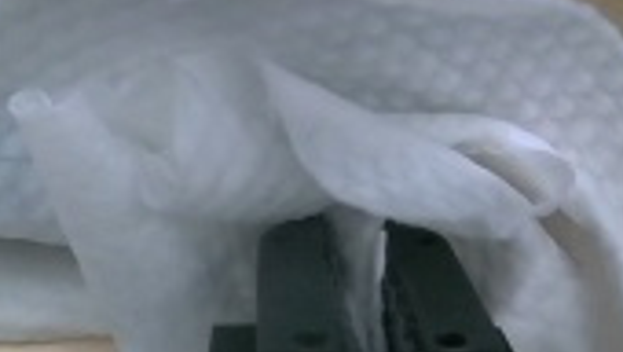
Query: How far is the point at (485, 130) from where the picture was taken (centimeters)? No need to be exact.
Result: I'd estimate 8 centimeters.
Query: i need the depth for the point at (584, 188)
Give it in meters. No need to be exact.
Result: I'd say 0.08 meters.
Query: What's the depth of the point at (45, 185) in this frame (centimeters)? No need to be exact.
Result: It's roughly 8 centimeters from the lens.
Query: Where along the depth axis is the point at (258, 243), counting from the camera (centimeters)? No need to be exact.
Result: It's about 8 centimeters away.
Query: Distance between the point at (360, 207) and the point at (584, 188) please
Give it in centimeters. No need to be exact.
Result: approx 2 centimeters
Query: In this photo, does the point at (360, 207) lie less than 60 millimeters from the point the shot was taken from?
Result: no
